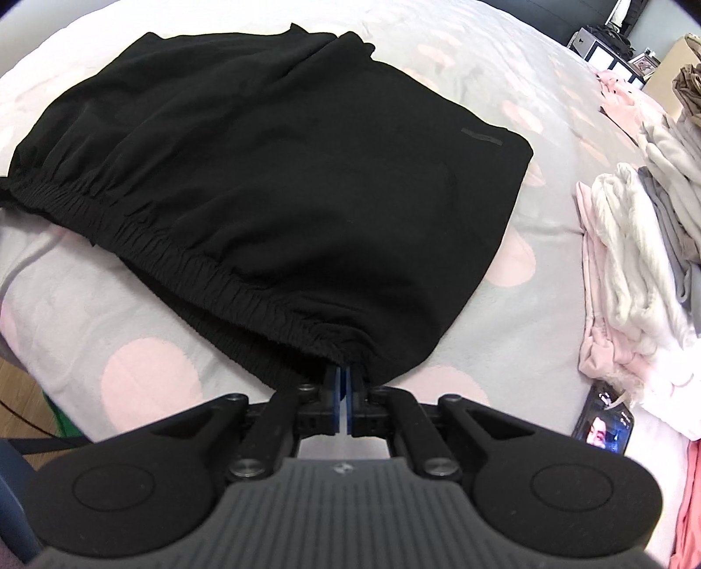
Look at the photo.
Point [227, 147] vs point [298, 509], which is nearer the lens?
Point [298, 509]
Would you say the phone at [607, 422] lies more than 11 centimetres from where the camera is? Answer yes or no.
Yes
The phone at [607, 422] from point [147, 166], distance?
Approximately 42.0 centimetres
